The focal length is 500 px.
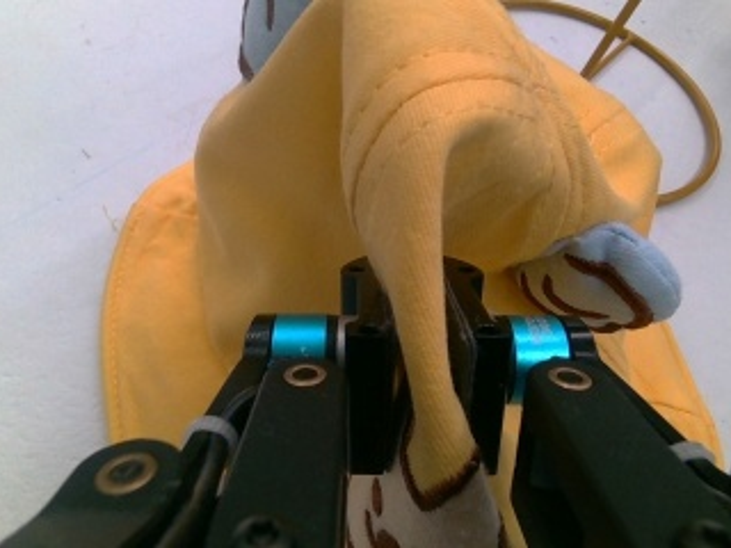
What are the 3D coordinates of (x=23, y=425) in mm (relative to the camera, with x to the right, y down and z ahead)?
(-101, 45, 144)

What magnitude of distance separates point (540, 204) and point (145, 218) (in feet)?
0.48

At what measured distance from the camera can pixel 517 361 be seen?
3.21 inches

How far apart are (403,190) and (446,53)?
2.5 centimetres

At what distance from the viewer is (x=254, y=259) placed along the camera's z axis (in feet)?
0.49

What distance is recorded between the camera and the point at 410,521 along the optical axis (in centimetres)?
8.1

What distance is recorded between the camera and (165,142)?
20.7 cm

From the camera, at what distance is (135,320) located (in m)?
0.17

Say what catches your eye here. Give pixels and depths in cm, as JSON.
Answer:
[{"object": "blue ear", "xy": [606, 275], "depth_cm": 11.6}]

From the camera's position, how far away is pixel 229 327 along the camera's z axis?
0.16m

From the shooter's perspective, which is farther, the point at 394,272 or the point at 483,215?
the point at 483,215

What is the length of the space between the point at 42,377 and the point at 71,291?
0.03 meters

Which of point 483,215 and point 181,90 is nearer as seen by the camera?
point 483,215

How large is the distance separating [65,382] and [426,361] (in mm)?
129

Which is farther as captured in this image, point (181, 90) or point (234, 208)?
point (181, 90)

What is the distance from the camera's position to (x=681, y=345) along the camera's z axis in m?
0.20

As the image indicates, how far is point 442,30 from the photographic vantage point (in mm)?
83

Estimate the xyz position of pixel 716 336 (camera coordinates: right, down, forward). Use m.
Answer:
(0.145, 0.026, 0.206)
